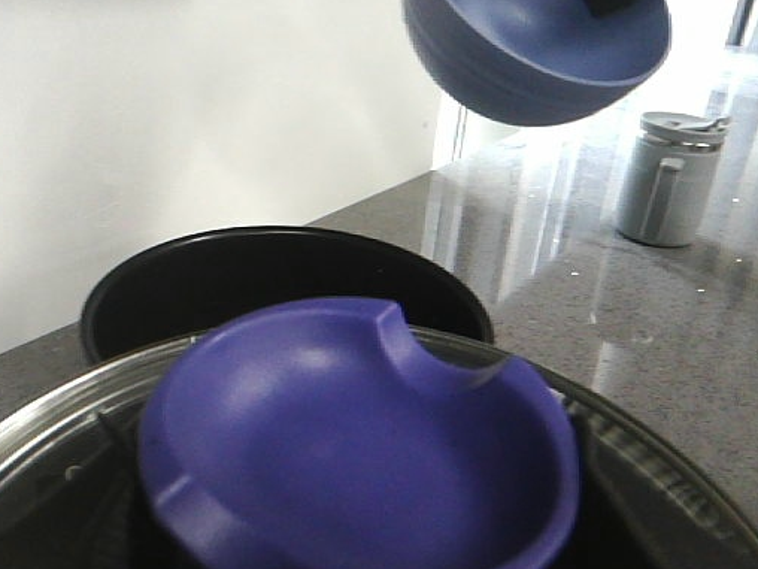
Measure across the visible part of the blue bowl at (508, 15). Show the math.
Real span ≈ 14.1 cm
Opposite edges: (406, 22), (669, 22)
Span in the image = 669 - 406 = 263 px
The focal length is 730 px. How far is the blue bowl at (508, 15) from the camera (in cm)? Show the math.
Depth = focal length × real span / span in the image = 730 × 14.1 / 263 = 39.1 cm
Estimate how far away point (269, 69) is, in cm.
62.2
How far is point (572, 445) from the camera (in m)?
0.106
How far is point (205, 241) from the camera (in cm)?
38.4
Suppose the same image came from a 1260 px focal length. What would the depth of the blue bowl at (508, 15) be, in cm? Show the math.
Depth = focal length × real span / span in the image = 1260 × 14.1 / 263 = 67.6 cm
